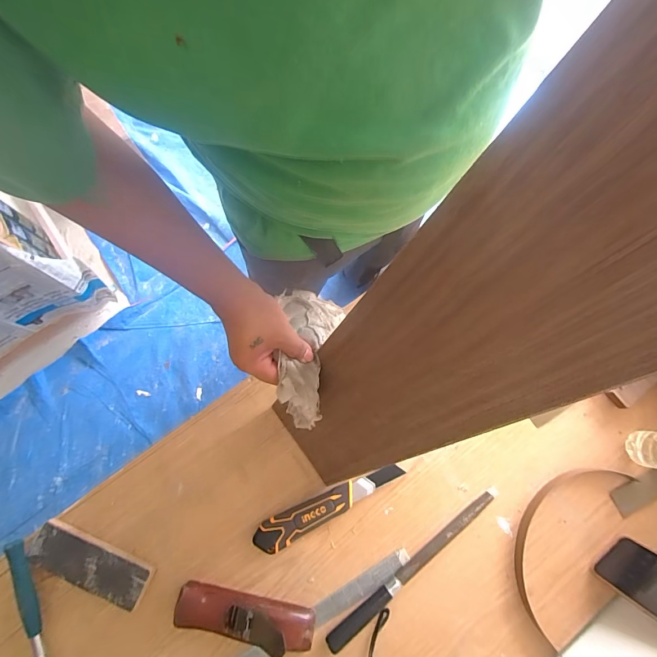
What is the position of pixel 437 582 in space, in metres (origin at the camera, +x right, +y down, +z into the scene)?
(0.166, 0.386, 0.560)

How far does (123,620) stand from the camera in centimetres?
54.3

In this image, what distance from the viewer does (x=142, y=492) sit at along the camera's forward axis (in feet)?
1.879

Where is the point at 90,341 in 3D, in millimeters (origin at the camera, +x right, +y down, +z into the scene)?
(-801, 43, 1239)

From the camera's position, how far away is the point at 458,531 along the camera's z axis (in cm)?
56.9

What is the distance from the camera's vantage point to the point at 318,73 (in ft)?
0.679

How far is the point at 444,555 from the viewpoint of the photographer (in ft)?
1.863

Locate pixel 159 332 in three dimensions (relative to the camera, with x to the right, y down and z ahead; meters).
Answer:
(-0.579, 0.014, 1.263)

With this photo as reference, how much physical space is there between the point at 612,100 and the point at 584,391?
0.158 m

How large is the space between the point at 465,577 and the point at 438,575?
0.041m

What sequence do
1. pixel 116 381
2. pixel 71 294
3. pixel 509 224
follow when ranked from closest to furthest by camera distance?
pixel 509 224
pixel 71 294
pixel 116 381

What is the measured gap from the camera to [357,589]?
55.0cm

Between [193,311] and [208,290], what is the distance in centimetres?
95.8

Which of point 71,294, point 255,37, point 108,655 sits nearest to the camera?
point 255,37

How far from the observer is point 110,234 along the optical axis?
0.356 metres

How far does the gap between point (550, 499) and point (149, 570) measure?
622mm

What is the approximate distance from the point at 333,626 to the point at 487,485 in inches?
12.23

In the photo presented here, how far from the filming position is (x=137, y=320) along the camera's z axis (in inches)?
49.63

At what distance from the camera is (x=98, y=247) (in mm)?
1309

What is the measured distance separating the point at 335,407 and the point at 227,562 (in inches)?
12.67

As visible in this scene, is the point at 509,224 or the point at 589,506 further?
the point at 589,506
